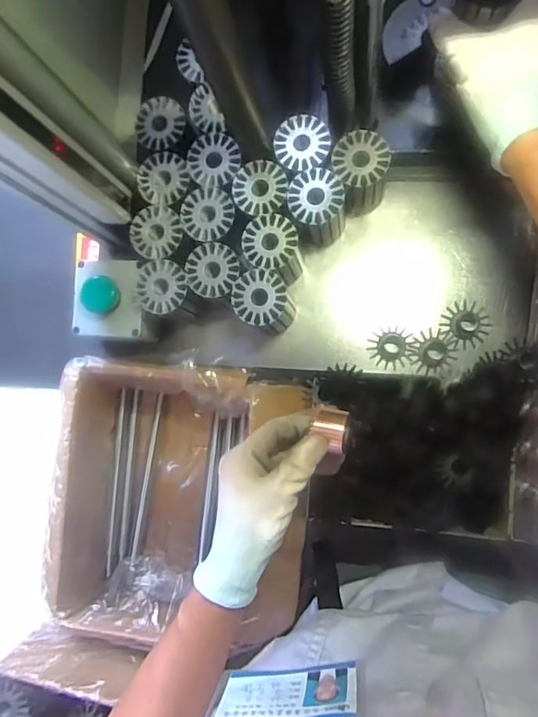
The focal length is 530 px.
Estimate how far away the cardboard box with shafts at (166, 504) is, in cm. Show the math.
Opposite edges: (147, 364), (147, 649)
Real size ≈ 33.2 cm
Apparent size = 649 − 364 = 285 px
Distance from the camera = focal length × real size ÷ apparent size = 530 × 33.2 ÷ 285 = 61.7 cm
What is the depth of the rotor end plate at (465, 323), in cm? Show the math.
Opposite edges: (446, 308), (487, 336)
Real size ≈ 5.0 cm
Apparent size = √((487 − 446)² + (336 − 308)²) = 50 px
Distance from the camera = focal length × real size ÷ apparent size = 530 × 5.0 ÷ 50 = 53.0 cm
